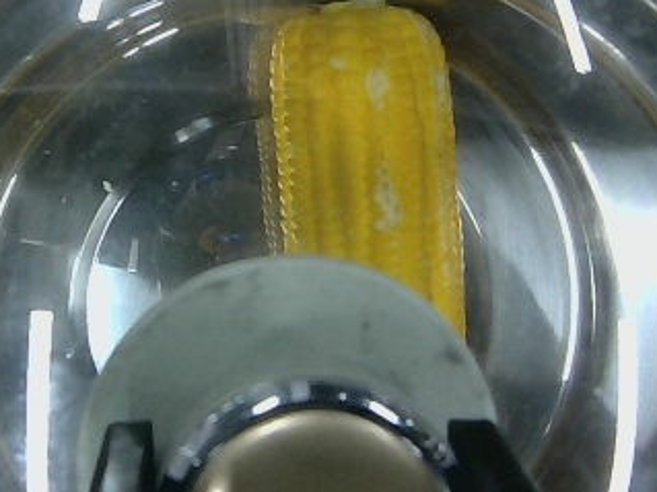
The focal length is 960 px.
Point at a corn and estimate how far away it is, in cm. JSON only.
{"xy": [359, 159], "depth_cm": 25.0}
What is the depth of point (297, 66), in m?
0.247
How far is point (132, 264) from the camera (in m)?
0.260
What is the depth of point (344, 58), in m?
0.246
